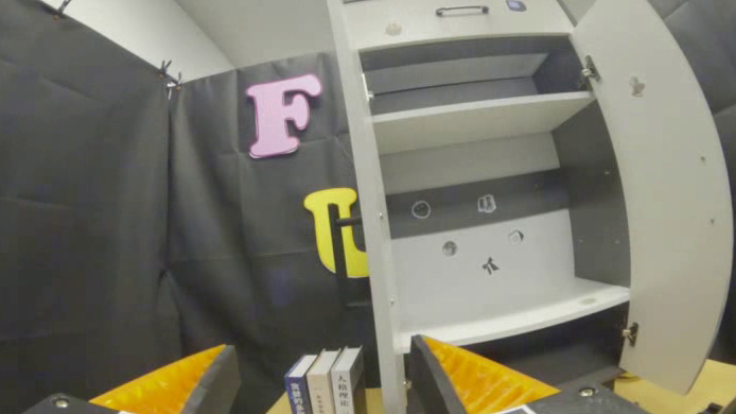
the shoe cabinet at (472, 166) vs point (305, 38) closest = The shoe cabinet at (472, 166).
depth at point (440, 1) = 60.7 cm.
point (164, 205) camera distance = 105.9 cm.
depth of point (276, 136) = 116.7 cm.
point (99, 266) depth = 71.4 cm.
